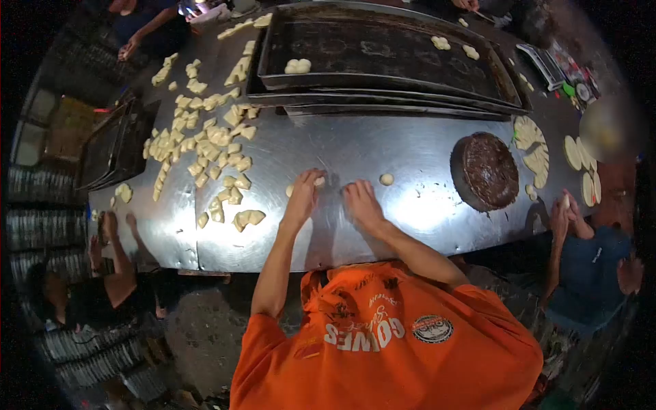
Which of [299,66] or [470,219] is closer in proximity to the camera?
[299,66]

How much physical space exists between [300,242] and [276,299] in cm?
21.0

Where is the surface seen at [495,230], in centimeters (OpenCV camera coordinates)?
(54.6, 6.9, 53.1)

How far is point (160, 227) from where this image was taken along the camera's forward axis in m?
0.588

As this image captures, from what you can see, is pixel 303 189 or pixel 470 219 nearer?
pixel 303 189

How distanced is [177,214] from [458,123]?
39.82 inches

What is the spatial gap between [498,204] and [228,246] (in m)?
0.837

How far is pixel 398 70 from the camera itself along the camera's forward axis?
1.552 feet

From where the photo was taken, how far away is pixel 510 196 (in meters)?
0.483

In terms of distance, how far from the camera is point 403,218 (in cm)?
55.8

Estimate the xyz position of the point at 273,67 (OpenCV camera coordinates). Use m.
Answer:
(-0.146, -0.373, 0.446)

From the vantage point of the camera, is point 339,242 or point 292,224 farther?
point 339,242

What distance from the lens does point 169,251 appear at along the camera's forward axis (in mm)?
585

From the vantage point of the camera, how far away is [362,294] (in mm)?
373

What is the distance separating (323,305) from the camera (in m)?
0.355

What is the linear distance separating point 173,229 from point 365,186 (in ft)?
2.154

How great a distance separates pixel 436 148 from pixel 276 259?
1.782 ft

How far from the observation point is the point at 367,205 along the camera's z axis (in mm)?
500

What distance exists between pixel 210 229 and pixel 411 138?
0.678 meters

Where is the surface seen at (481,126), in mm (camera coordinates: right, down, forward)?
(530, -289, 549)

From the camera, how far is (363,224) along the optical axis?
20.30 inches
